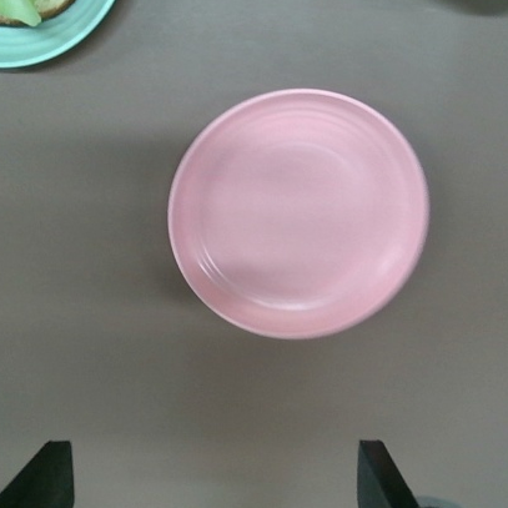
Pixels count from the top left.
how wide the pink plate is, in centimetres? 19.9
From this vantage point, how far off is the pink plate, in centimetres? 39.0
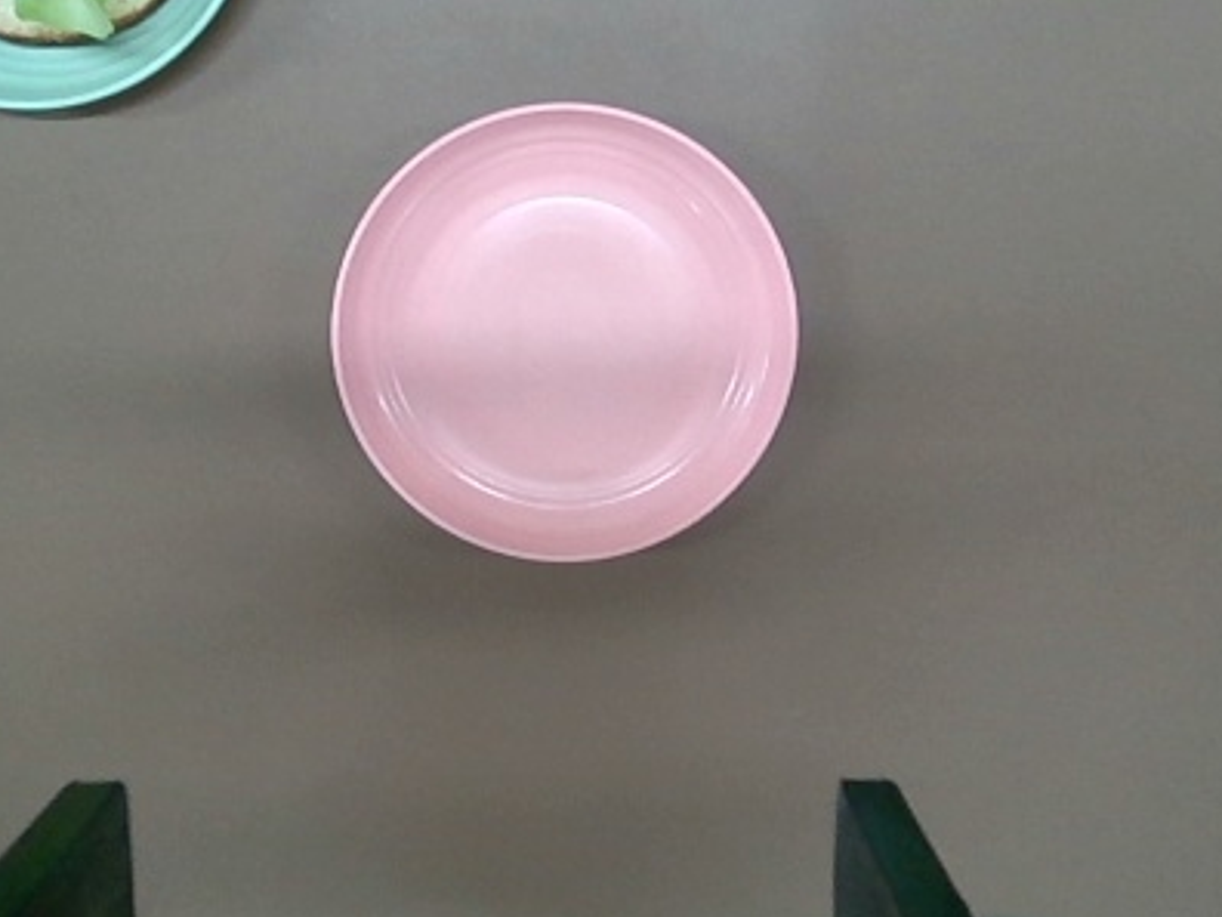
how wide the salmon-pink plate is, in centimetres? 19.6
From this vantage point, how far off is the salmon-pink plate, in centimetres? 52.9
